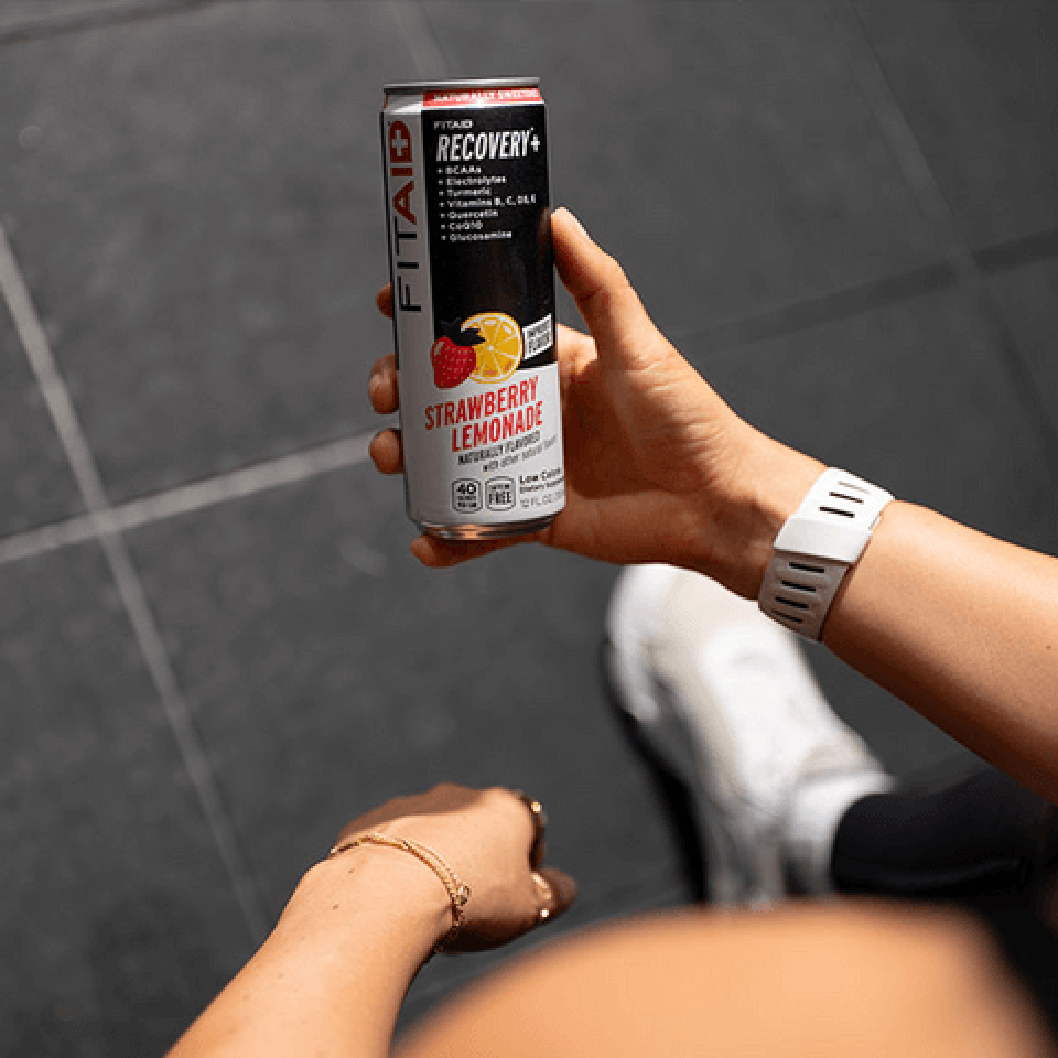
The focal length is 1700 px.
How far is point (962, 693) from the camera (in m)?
0.68
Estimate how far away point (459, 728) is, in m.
0.98
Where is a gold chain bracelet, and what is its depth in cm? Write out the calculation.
Position in the image: (433, 865)
Edges: (371, 832), (463, 911)
Span in the image = √((463 - 371)² + (911 - 832)²) = 121 px
True span ≈ 4.5 cm
Depth = focal length × true span / span in the image = 1700 × 4.5 / 121 = 63.2 cm
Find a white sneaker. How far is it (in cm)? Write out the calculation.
Position in the image: (737, 730)
Edges: (644, 567), (825, 889)
Span in the image = √((825 - 644)² + (889 - 567)²) = 369 px
True span ≈ 21.1 cm
Depth = focal length × true span / span in the image = 1700 × 21.1 / 369 = 97.2 cm
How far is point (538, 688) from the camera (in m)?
0.99
